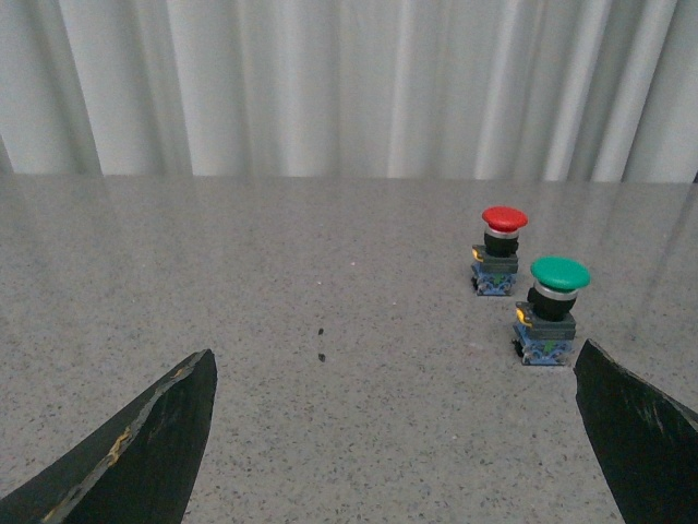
1. How far are the tips of the gripper jaws from the red button? I need it in cm. Number only.
30.2
